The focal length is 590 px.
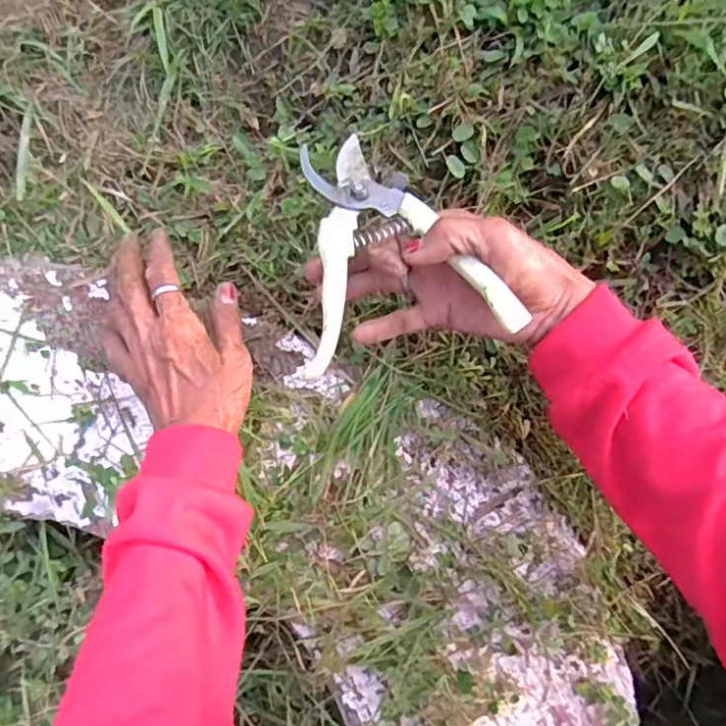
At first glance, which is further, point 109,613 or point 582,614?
point 582,614

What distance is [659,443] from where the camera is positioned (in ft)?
0.998

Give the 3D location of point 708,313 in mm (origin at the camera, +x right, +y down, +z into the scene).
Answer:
(238, -34, 403)

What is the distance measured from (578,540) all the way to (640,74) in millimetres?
313

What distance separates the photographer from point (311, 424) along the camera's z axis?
16.30 inches

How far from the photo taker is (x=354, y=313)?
42.0 cm

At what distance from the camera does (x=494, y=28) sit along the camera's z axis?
39.0 cm

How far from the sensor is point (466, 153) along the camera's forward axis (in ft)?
1.287

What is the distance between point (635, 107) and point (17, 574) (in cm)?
61.3

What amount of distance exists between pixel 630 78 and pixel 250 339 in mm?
301

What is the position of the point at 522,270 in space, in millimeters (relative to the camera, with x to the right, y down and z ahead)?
(83, -49, 307)

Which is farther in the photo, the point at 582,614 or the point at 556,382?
the point at 582,614

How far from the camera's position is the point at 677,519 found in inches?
12.09

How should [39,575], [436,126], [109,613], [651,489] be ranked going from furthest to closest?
[39,575], [436,126], [651,489], [109,613]

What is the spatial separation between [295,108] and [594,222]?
223 millimetres

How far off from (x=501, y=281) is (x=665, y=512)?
15.0 centimetres

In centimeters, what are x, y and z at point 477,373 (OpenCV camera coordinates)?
(8.0, 0.7, 41.3)

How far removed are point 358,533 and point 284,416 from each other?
0.319 ft

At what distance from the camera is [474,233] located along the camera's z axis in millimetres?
302

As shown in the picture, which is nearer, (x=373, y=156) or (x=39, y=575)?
(x=373, y=156)

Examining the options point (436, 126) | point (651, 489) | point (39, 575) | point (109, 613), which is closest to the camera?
point (109, 613)

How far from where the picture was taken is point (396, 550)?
0.400 meters

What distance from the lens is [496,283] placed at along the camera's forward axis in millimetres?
309
